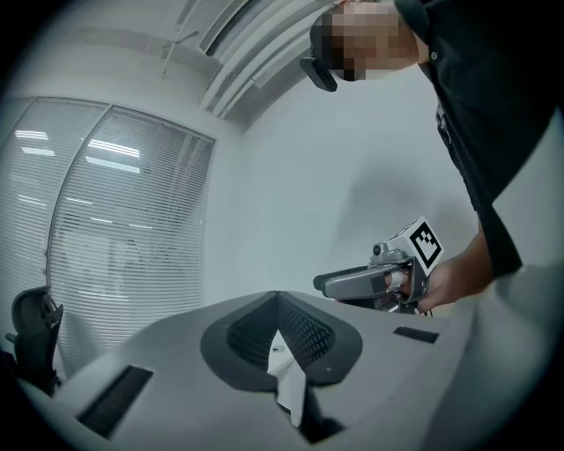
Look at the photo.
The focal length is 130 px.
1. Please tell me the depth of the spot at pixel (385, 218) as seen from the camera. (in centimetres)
45.0
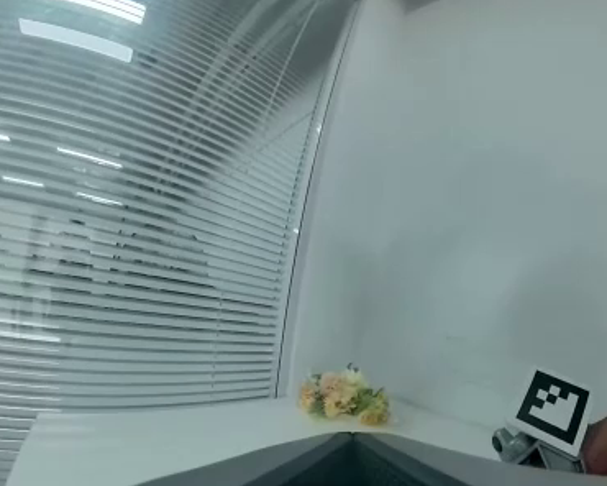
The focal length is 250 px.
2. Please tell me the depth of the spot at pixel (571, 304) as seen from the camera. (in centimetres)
33.9
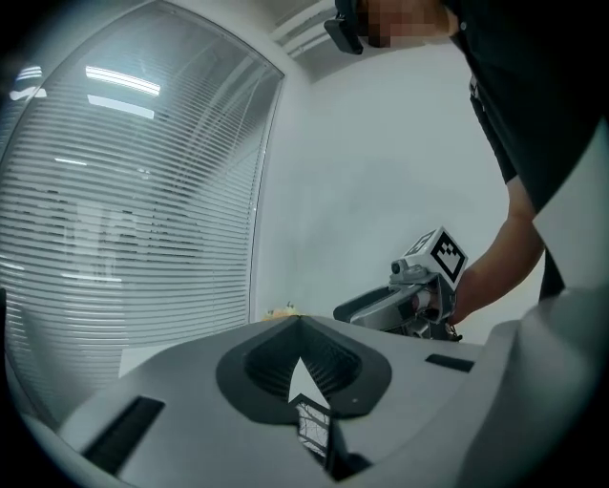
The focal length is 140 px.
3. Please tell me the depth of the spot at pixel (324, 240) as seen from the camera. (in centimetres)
71.4
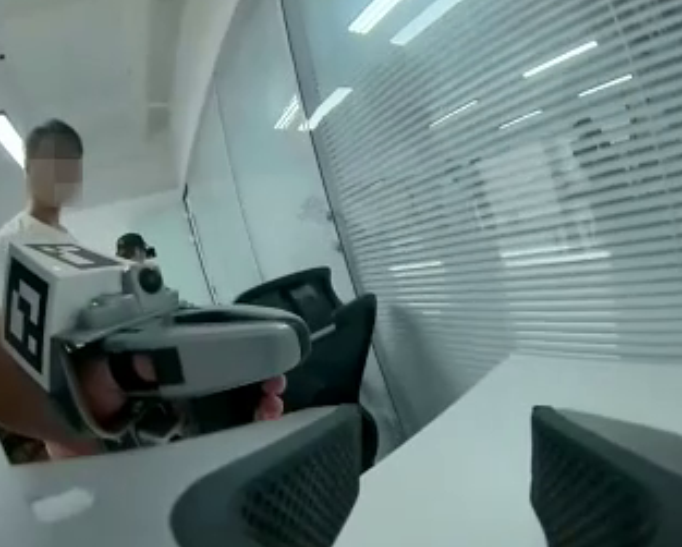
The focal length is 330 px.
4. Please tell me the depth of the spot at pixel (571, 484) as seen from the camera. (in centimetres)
7.0
